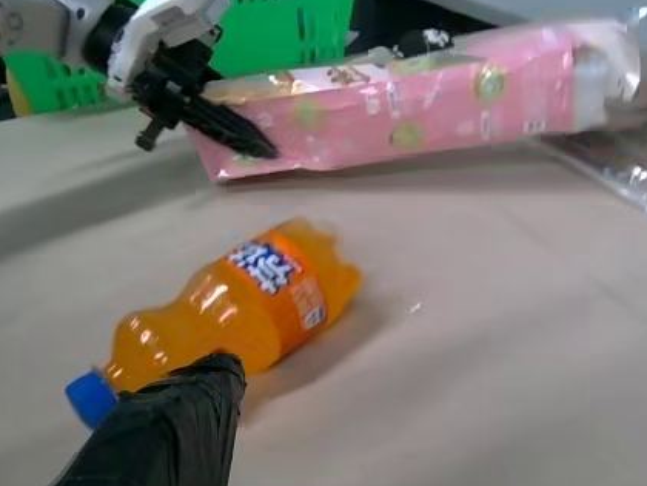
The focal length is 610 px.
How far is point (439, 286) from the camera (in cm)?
36.5
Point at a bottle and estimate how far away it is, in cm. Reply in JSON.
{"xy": [264, 298], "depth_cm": 28.9}
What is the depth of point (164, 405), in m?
0.075
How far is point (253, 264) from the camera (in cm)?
29.5
